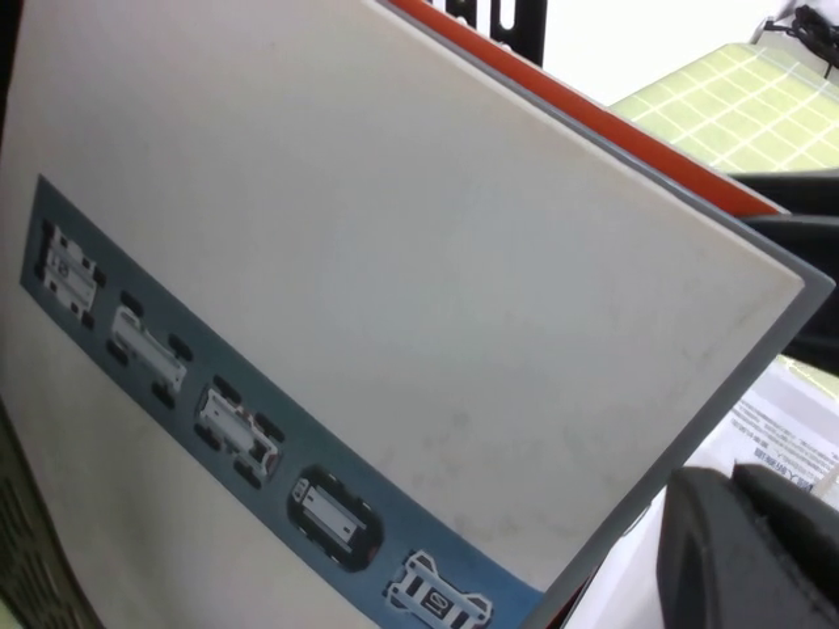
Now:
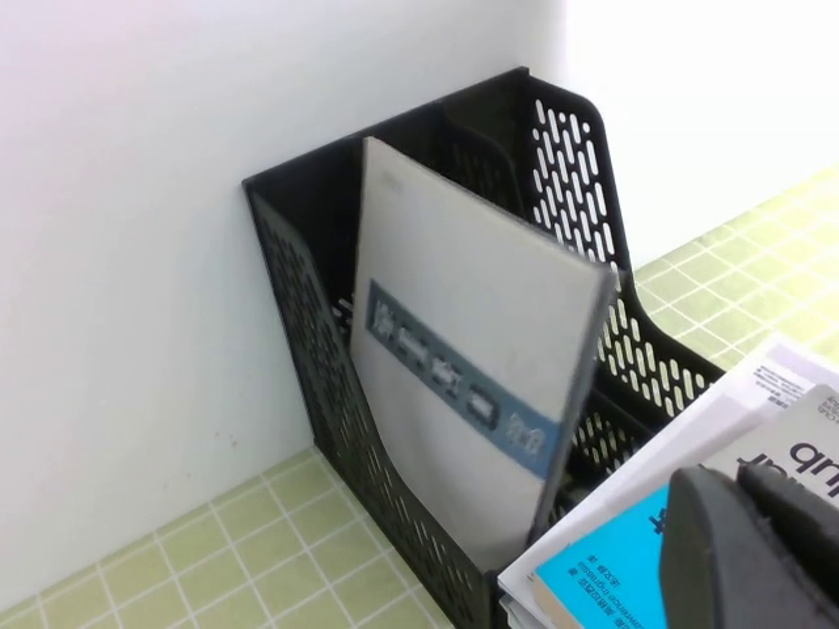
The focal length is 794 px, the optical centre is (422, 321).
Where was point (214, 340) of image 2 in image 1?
out of view
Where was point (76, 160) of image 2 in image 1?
out of view
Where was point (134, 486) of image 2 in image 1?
out of view
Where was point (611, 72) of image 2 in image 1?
out of view
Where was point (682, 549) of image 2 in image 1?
on the gripper
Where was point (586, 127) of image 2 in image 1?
out of view
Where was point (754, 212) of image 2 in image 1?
hidden
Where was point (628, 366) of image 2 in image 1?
hidden
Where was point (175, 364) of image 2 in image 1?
out of view
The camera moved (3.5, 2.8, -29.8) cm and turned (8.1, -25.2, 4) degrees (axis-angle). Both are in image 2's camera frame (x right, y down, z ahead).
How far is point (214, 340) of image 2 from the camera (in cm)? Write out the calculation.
Match in image 1: out of view, so can't triangulate
Depth by eye ≈ 61.1 cm
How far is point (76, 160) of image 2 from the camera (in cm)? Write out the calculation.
Match in image 1: out of view, so can't triangulate
Depth by eye ≈ 48.8 cm
